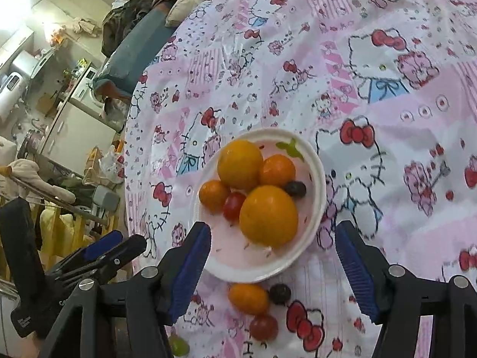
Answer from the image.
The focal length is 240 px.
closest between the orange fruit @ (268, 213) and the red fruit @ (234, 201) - The orange fruit
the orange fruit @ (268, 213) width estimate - 6 centimetres
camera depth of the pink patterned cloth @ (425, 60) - 22 centimetres
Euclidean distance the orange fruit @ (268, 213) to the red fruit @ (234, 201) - 8 centimetres
